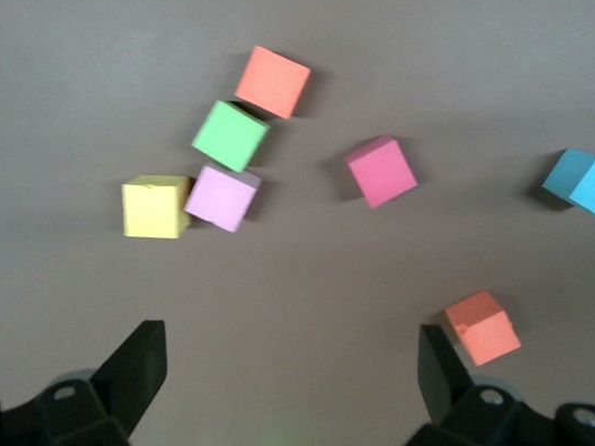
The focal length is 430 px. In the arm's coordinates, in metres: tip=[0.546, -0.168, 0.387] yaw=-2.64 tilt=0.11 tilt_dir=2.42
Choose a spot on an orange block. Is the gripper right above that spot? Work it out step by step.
Orange block: at (273, 80)
Going straight down, the gripper lands at: (300, 175)
Gap right in the image ≈ -0.026 m
Gap up in the image ≈ 0.116 m
Image right, in the arm's axes = (cos(yaw), sin(yaw)) = (cos(-2.64), sin(-2.64)) = (-0.877, -0.481)
Image up, in the arm's axes = (-sin(yaw), cos(yaw)) = (0.481, -0.877)
Move = gap right × image right + gap up × image up = -0.026 × (-0.877, -0.481) + 0.116 × (0.481, -0.877) = (0.079, -0.089) m
New position = tip + move = (0.546, -0.168) + (0.079, -0.089) = (0.625, -0.257) m
Distance to move = √(0.079² + (-0.089)²) = 0.119 m
Lined up (within 0.02 m)? 0.119 ≥ 0.02, so no
